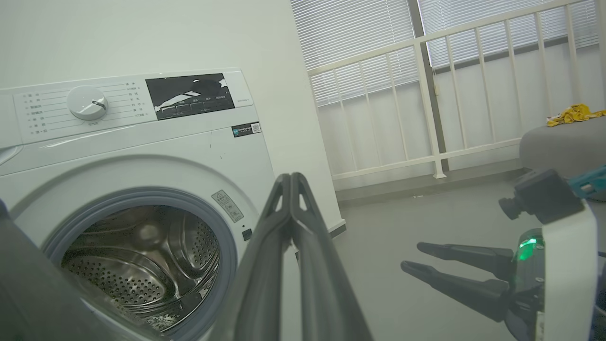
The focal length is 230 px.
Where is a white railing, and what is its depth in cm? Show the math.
Pixel: (434, 157)
Endpoints: (440, 31), (475, 152)
Span in pixels = sqrt((475 - 440)^2 + (152 - 31)^2) = 126 px
Physical span ≈ 94.1 cm
Distance = focal length * physical span / span in pixels = 230 * 94.1 / 126 = 171.8 cm
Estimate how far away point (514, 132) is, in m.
1.648
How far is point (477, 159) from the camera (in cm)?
177.4
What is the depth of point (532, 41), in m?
1.475
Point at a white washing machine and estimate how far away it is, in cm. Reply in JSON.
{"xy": [138, 173], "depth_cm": 41.9}
